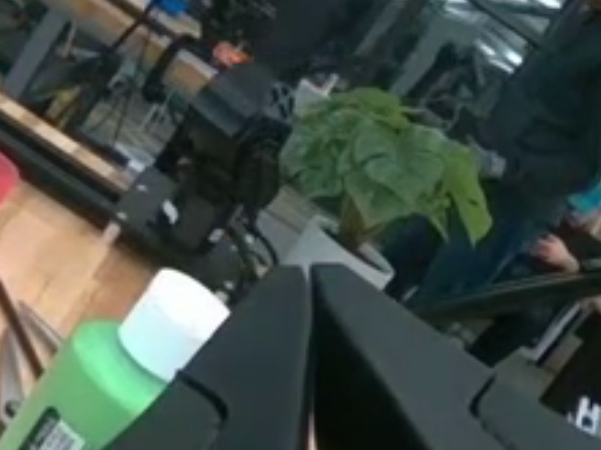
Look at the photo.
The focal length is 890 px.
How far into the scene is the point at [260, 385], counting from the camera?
7.4 cm
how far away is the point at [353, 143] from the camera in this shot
80.2 cm
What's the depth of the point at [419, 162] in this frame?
79.8 cm
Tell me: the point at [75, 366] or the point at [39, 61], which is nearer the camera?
The point at [75, 366]
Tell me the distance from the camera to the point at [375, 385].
7.7 cm
